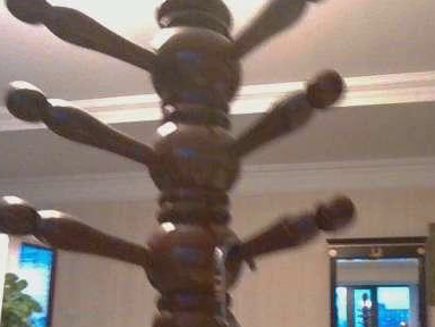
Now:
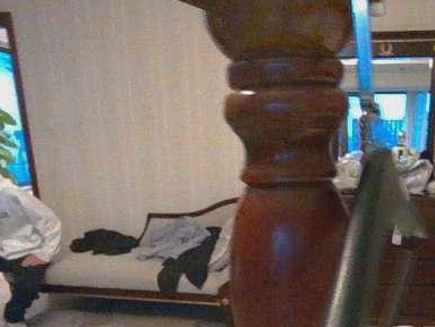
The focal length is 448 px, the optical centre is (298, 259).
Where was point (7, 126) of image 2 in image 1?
[34, 313]
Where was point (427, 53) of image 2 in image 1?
[412, 255]
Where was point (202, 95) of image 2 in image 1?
hidden
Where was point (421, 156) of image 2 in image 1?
out of view
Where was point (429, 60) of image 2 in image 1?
[416, 260]
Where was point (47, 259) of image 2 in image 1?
out of view
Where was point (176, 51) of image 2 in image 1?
hidden
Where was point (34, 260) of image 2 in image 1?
out of view
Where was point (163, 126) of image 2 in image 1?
hidden
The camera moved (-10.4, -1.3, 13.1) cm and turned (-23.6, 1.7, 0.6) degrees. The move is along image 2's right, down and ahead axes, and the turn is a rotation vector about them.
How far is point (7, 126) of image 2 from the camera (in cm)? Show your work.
Match in image 1: (34, 313)
Lens distortion: small
With the camera's turn undone = (34, 313) rotated by (23.6, -1.7, -0.6) degrees = (5, 127)
Shift in x = 5 - 7 = -2 px, too small to triangulate
Estimated depth ≈ 374.9 cm
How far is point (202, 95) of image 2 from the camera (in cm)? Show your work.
Match in image 1: hidden, so can't triangulate
Estimated depth ≈ 326.3 cm
